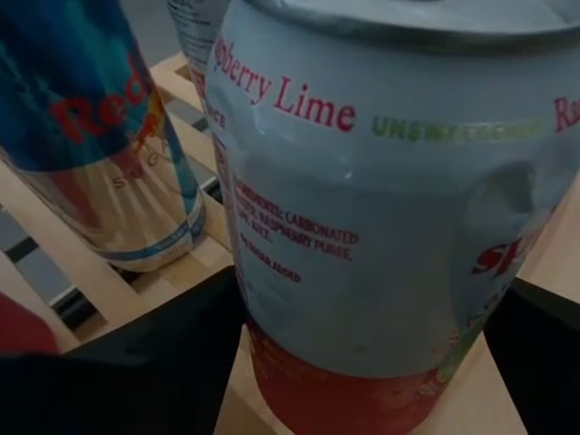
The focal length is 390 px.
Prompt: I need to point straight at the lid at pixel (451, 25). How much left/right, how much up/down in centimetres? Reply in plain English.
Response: Before approaching the lid at pixel (451, 25), the arm must first move 0.3 cm right and 6.1 cm up.

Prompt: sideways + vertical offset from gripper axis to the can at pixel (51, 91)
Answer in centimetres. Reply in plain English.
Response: The in-plane displacement from the gripper axis to the can at pixel (51, 91) amounts to 8.1 cm left and 5.3 cm up.

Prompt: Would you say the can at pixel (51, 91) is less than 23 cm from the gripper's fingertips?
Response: yes

